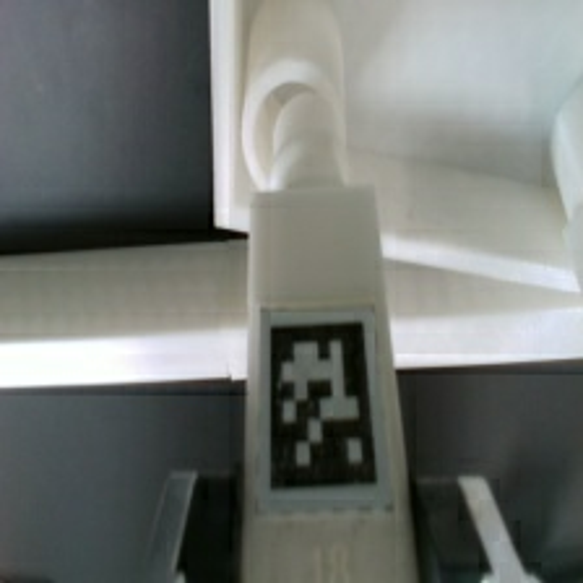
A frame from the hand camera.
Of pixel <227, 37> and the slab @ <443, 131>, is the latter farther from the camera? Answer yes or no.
Yes
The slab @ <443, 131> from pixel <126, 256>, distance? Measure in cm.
Roughly 14.3 cm
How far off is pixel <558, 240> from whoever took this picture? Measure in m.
Roughly 0.158 m
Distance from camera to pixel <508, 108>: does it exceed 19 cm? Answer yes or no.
No
